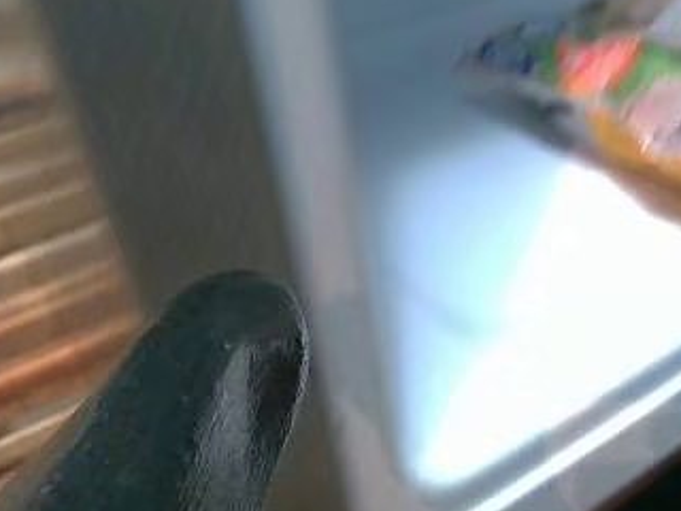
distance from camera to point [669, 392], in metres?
Its depth is about 0.201m.

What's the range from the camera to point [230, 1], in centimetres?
Depth: 10.3cm.

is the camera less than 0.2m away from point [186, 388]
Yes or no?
Yes

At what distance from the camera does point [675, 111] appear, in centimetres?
It's about 23.7cm away.

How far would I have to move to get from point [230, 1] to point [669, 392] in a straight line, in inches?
I get 5.8in.

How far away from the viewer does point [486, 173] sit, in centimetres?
Somewhere near 27.2cm.

